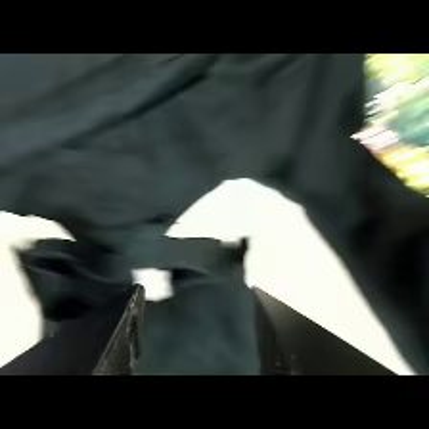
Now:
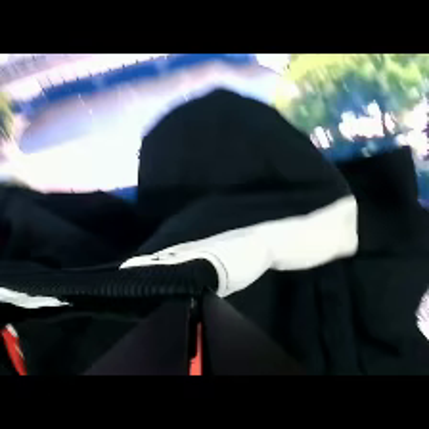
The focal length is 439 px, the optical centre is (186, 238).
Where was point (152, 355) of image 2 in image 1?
on the gripper
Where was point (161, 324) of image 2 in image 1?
on the gripper
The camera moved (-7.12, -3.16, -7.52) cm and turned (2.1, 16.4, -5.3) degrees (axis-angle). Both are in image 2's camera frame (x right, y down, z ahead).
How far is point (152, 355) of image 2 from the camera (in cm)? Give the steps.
In image 1: it moves with the camera, so can't triangulate
Depth ≈ 10.9 cm
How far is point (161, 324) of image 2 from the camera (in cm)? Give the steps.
In image 1: it moves with the camera, so can't triangulate
Depth ≈ 12.9 cm
